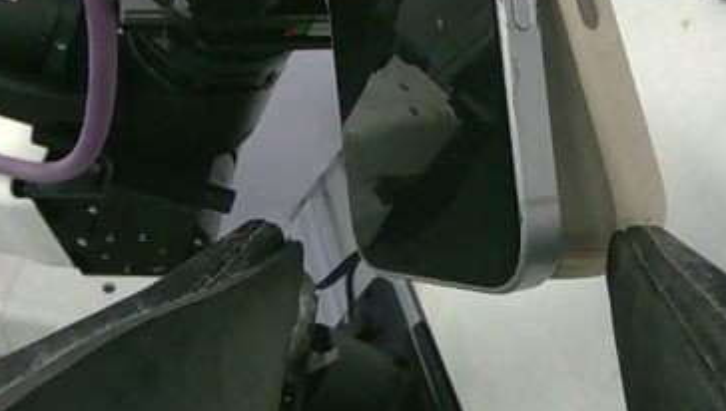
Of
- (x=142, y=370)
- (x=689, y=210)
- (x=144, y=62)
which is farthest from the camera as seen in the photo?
(x=689, y=210)

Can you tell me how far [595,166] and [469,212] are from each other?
2.4 centimetres

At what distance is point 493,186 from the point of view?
0.468ft

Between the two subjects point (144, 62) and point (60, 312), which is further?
point (60, 312)

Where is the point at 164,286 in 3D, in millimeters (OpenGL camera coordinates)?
(-24, -10, -114)

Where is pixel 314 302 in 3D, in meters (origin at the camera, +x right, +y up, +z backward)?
(-0.026, -0.055, -0.519)

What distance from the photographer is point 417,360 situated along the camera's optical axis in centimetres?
54.2

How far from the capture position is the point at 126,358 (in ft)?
0.29

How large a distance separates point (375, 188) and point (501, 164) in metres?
0.05

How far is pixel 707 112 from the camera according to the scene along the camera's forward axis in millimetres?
428

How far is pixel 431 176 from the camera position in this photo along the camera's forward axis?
16.4cm

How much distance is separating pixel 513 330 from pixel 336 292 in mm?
212

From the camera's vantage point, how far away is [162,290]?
0.11 m

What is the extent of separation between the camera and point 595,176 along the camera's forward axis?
0.14 meters

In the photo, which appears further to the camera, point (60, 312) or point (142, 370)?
point (60, 312)

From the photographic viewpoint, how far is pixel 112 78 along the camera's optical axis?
27.6cm

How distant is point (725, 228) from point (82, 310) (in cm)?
31.6

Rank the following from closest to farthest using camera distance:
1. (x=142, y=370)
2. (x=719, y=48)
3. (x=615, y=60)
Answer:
(x=142, y=370) < (x=615, y=60) < (x=719, y=48)

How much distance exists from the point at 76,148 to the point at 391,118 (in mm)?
174

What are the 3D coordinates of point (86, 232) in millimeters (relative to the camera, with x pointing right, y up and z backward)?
(-107, -10, -358)

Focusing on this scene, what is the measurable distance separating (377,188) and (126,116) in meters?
0.15

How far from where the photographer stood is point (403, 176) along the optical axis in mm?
175

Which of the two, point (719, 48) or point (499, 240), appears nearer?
point (499, 240)
